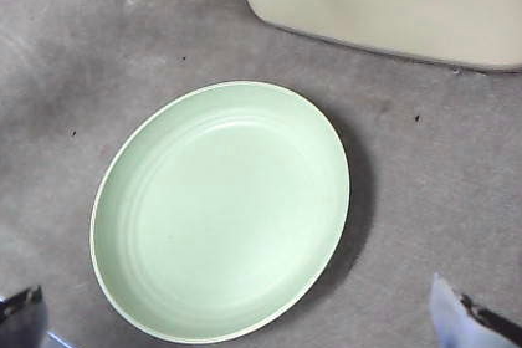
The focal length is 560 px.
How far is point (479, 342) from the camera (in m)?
0.113
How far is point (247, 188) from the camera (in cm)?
40.5
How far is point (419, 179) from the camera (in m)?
0.372
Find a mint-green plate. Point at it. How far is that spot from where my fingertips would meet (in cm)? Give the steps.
Where the fingertips would meet: pixel (244, 301), depth ~ 13.4 cm
Mint-green plate: pixel (223, 201), depth ~ 41.0 cm
Forward = object depth - fingertip depth = 41.0 - 13.4 = 27.6 cm
Right of the fingertips ~ -1.6 cm
Down from the fingertips ~ -2.0 cm
Straight-line distance = sqrt(forward**2 + right**2 + down**2) = sqrt(27.6**2 + (-1.6)**2 + (-2.0)**2) = 27.7 cm
